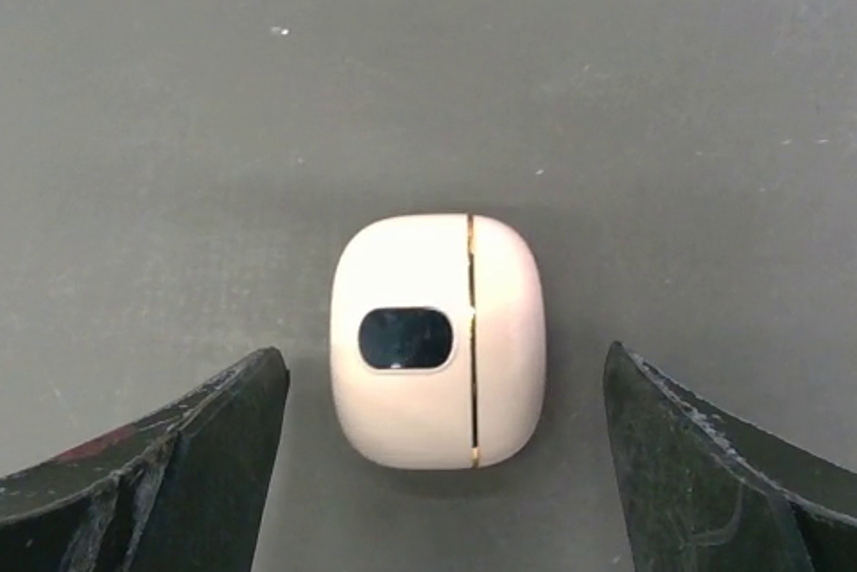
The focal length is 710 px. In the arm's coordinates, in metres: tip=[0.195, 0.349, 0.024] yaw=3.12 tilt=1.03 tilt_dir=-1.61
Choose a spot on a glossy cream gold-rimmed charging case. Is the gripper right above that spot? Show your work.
Glossy cream gold-rimmed charging case: pixel (436, 294)
Where the gripper would land: (444, 370)
Gap right in the picture ≈ -0.002 m
Gap up in the picture ≈ 0.015 m
Picture right, in the arm's axes = (cos(yaw), sin(yaw)) = (cos(3.12), sin(3.12)) = (-1.000, 0.022)
Picture up, in the arm's axes = (-sin(yaw), cos(yaw)) = (-0.022, -1.000)
Move = gap right · picture right + gap up · picture up = -0.002 · (-1.000, 0.022) + 0.015 · (-0.022, -1.000) = (0.002, -0.015) m
Target = tip + move = (0.195, 0.349) + (0.002, -0.015) = (0.197, 0.334) m
Length of the move = √(0.002² + (-0.015)²) = 0.015 m
Lined up (within 0.02 m)? 0.015 < 0.02, so yes
